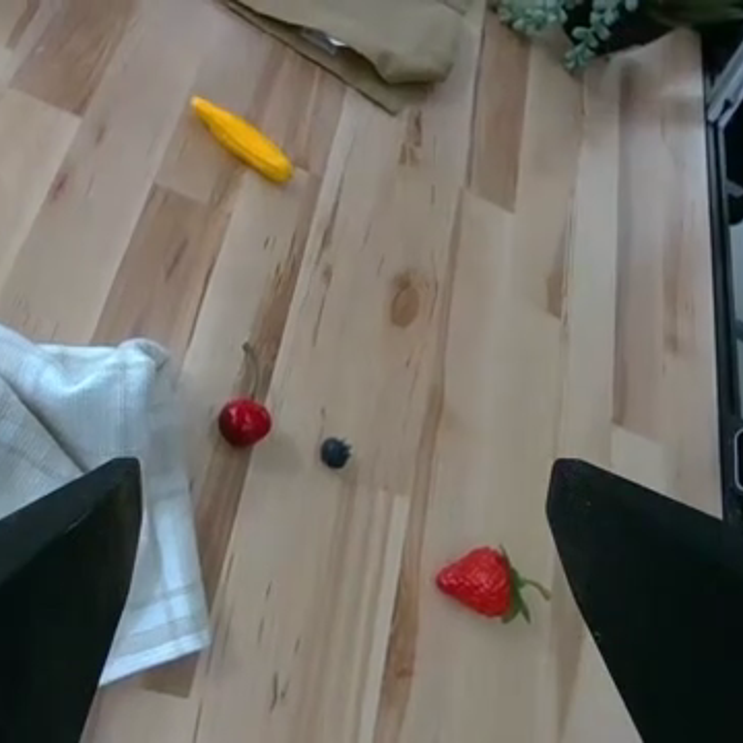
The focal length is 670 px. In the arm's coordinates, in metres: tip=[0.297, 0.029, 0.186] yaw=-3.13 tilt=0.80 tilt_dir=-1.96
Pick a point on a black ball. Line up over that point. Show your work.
Black ball: pixel (333, 450)
Spot straight below the gripper: (157, 579)
Offset right in the picture ~ 0.084 m
Offset up in the picture ~ 0.064 m
Picture right, in the arm's axes = (cos(yaw), sin(yaw)) = (cos(-3.13), sin(-3.13)) = (-1.000, -0.012)
Picture up, in the arm's axes = (-sin(yaw), cos(yaw)) = (0.012, -1.000)
Move = offset right * picture right + offset up * picture up = 0.084 * (-1.000, -0.012) + 0.064 * (0.012, -1.000) = (-0.083, -0.065) m
Target = tip + move = (0.297, 0.029) + (-0.083, -0.065) = (0.214, -0.036) m
Distance to move = sqrt((-0.083)**2 + (-0.065)**2) = 0.105 m
Lined up before moving (within 0.02 m)? 0.105 >= 0.02, so no
